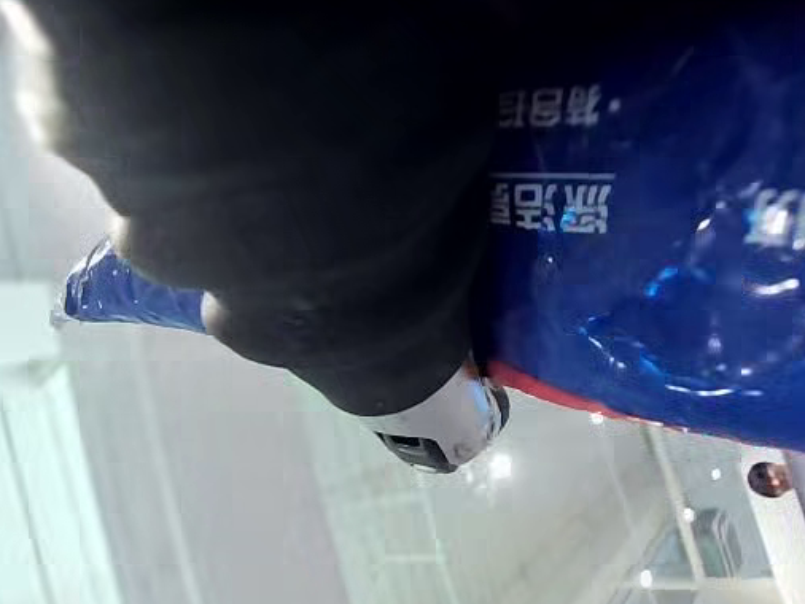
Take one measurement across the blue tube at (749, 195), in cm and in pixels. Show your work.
True size ≈ 5.0 cm
Edges: (731, 436), (764, 5)
Apparent size = sqrt((764 - 731)^2 + (436 - 5)^2) = 432 px
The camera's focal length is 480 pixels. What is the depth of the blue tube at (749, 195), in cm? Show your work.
Distance = focal length * true size / apparent size = 480 * 5.0 / 432 = 5.6 cm
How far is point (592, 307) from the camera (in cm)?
6.7
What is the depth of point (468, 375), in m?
0.083
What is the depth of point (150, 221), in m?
0.052
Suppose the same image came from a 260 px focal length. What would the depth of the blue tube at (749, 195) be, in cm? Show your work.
Distance = focal length * true size / apparent size = 260 * 5.0 / 432 = 3.0 cm
